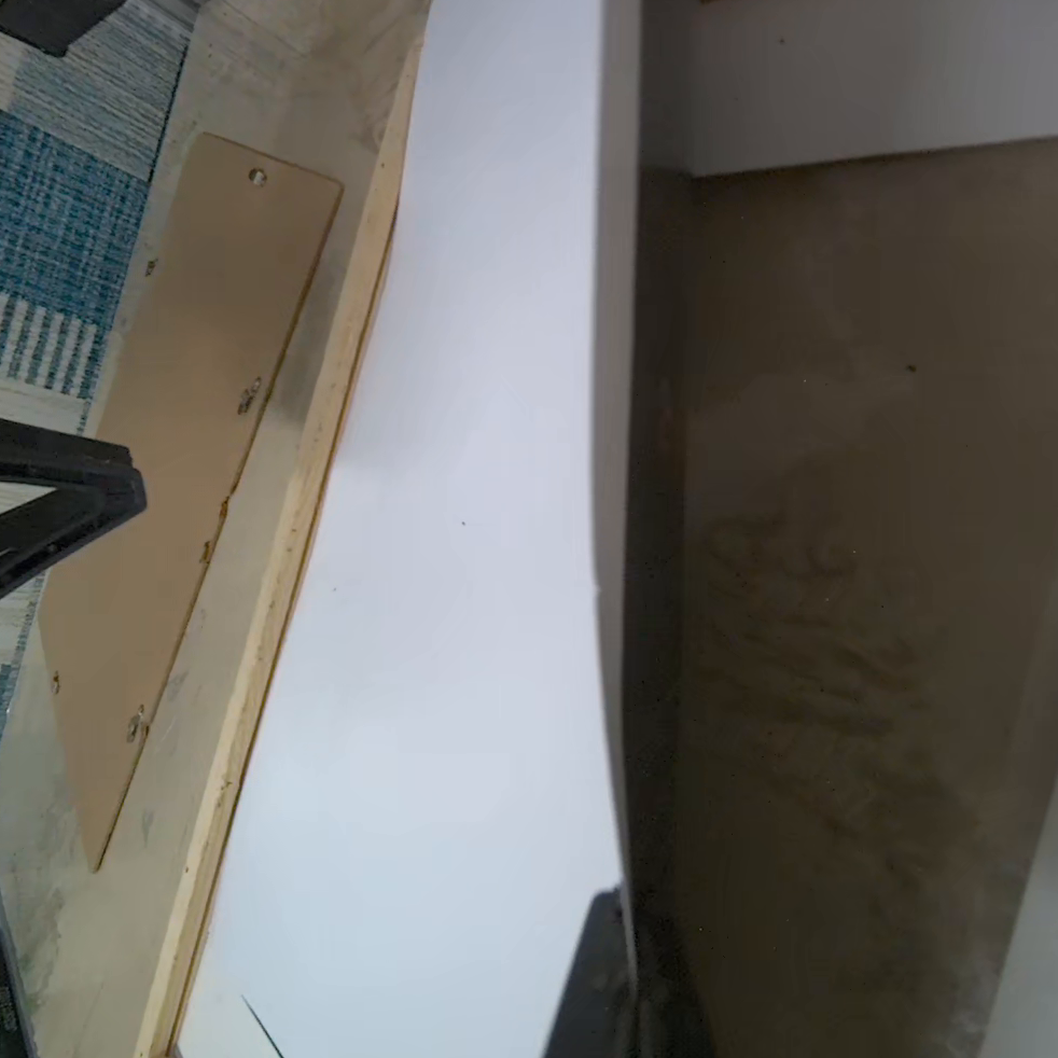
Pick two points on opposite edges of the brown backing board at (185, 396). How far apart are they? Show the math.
Real span ≈ 41.3 cm
Edges: (62, 749), (270, 157)
Span in pixels = √((270 − 62)² + (749 − 157)²) = 627 px
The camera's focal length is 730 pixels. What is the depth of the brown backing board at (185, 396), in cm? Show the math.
Distance from the camera = focal length × real span ÷ span in pixels = 730 × 41.3 ÷ 627 = 48.1 cm
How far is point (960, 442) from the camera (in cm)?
15.3
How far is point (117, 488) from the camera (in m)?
0.254
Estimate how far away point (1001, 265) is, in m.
0.153
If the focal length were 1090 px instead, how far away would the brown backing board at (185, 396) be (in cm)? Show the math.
Distance from the camera = focal length × real span ÷ span in pixels = 1090 × 41.3 ÷ 627 = 71.8 cm
